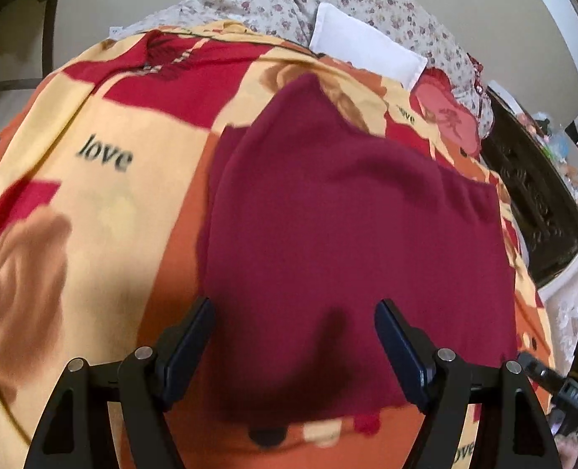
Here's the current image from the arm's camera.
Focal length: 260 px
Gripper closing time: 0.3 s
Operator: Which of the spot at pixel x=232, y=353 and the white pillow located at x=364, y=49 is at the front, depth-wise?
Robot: Between the spot at pixel x=232, y=353 and the white pillow located at x=364, y=49, the one that comes first in depth is the spot at pixel x=232, y=353.
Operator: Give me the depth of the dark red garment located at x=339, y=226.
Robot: The photo places the dark red garment located at x=339, y=226 at a depth of 6.5 inches.
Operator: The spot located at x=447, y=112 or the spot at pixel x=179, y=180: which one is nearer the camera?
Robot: In the comparison between the spot located at x=447, y=112 and the spot at pixel x=179, y=180, the closer to the camera is the spot at pixel x=179, y=180.
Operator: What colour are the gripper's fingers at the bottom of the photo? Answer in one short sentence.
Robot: The gripper's fingers are black.
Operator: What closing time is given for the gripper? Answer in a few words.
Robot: 0.3 s
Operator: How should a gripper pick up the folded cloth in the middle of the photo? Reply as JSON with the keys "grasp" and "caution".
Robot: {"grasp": "pinch a thick fold or edge of the cloth and lift slowly", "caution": "avoid catching the bedding underneath"}
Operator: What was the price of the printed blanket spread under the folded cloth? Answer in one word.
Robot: Unknown
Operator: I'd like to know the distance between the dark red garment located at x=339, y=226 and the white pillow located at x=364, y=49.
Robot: Measured in 3D, the distance from the dark red garment located at x=339, y=226 to the white pillow located at x=364, y=49 is 29.7 inches.
